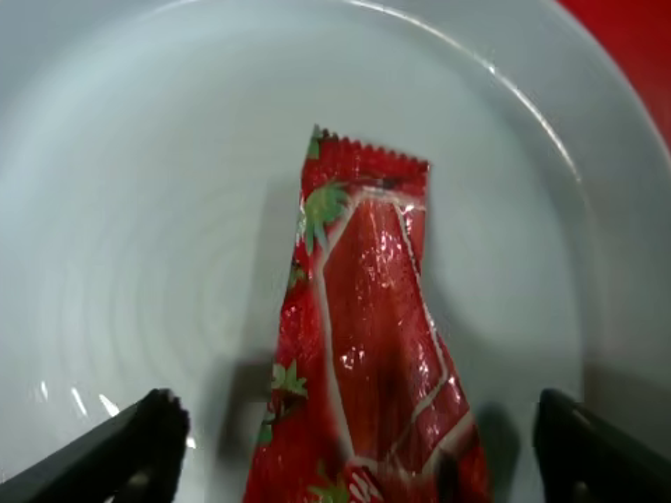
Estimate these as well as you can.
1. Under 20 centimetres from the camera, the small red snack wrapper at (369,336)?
yes
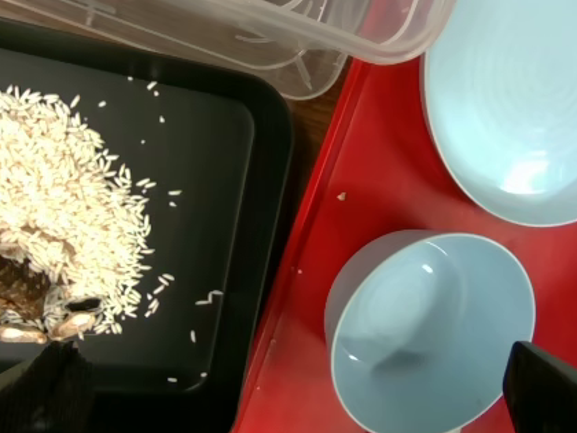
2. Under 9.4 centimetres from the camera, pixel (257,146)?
no
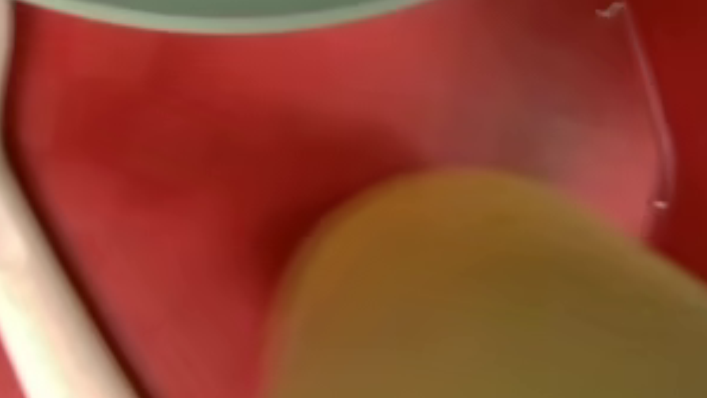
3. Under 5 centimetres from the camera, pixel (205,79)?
no
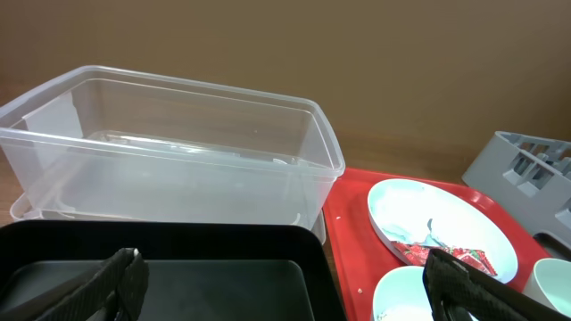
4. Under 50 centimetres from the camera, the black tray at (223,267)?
yes
